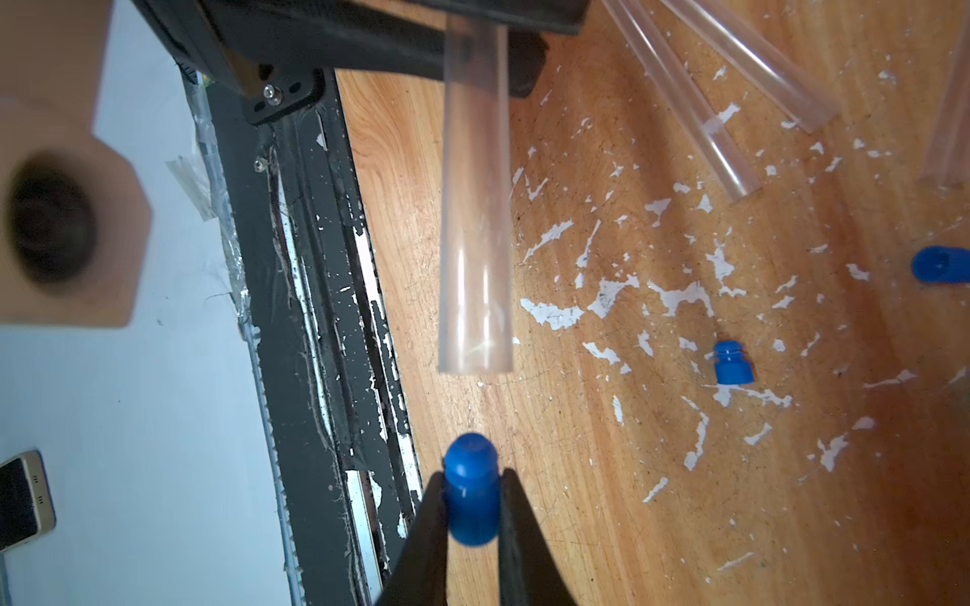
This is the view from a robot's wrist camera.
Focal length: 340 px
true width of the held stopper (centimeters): 1.3
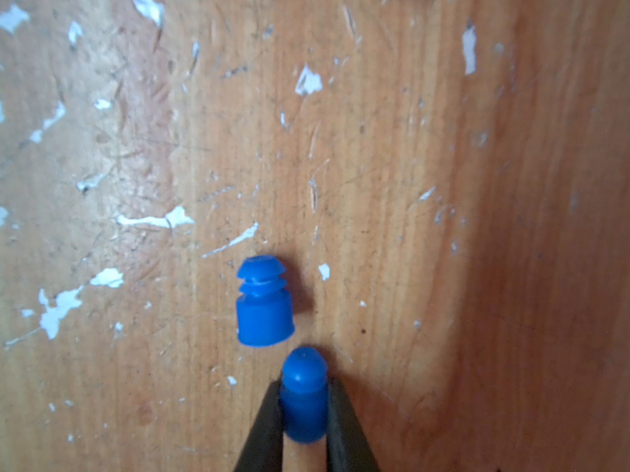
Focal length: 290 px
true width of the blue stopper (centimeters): 1.5
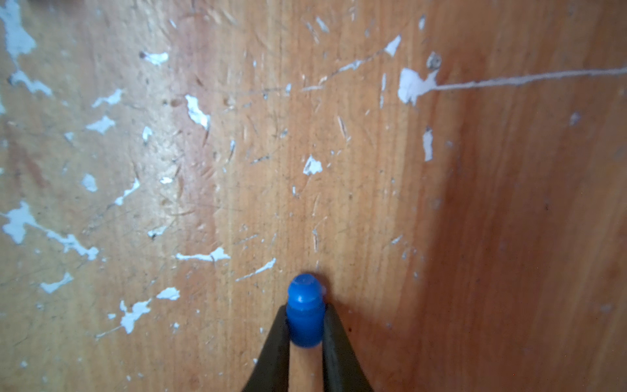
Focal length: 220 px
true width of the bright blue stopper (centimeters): 1.5
